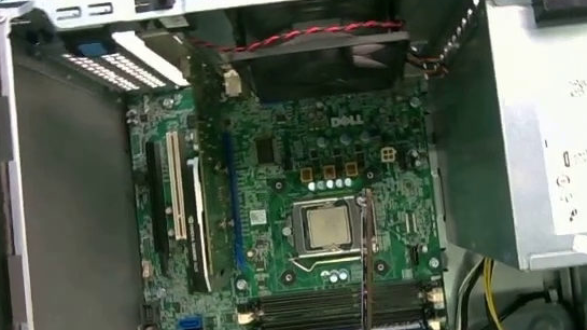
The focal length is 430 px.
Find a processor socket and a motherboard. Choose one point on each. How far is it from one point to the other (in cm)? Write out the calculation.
Processor socket: at (325, 223), depth ~ 34.2 cm
Motherboard: at (249, 186), depth ~ 35.0 cm
Gap across the image ~ 7.0 cm
Depth gap = 35.0 - 34.2 = 0.8 cm
Total distance = sqrt(gap across the image**2 + depth gap**2) = sqrt(7.0**2 + 0.8**2) = 7.0 cm
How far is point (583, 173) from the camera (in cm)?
20.6
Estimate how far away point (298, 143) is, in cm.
35.0
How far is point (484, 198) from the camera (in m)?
0.248
